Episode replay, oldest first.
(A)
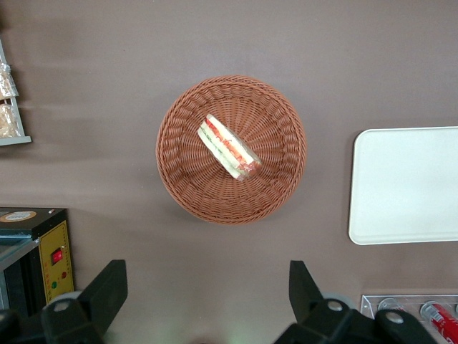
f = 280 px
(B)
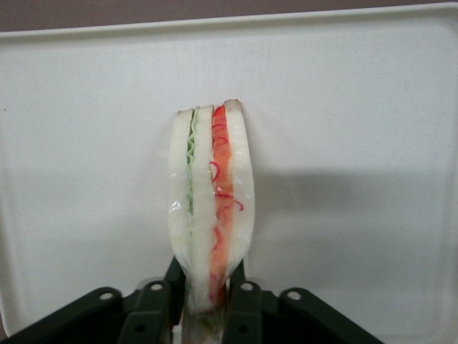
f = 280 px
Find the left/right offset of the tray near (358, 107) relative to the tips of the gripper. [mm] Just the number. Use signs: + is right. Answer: 104
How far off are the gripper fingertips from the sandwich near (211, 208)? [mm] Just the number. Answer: 44
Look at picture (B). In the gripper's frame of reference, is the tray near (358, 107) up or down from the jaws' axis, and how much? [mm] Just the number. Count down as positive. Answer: -94
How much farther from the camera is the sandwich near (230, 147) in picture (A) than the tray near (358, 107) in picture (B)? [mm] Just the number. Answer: 294
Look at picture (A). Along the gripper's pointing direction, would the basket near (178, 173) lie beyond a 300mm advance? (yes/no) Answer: Yes.
